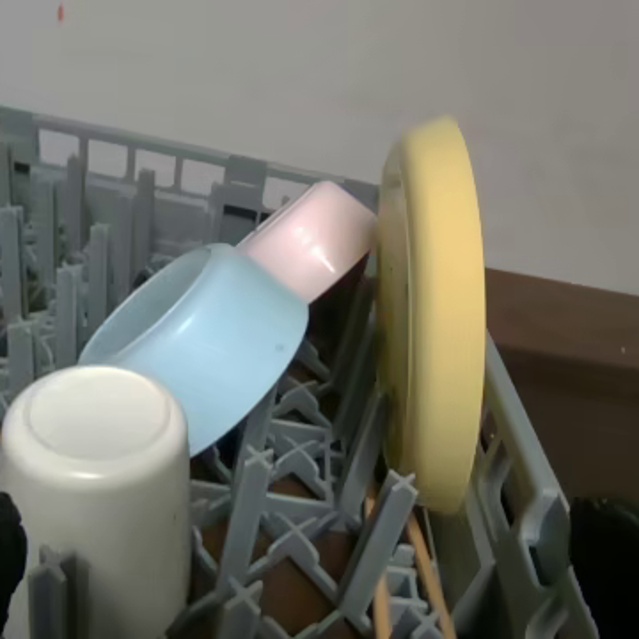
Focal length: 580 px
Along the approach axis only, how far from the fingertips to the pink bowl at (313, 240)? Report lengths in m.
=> ~0.256 m
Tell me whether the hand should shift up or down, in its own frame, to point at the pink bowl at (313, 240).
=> Down
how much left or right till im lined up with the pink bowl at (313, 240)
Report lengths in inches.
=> Right: 0.5 in
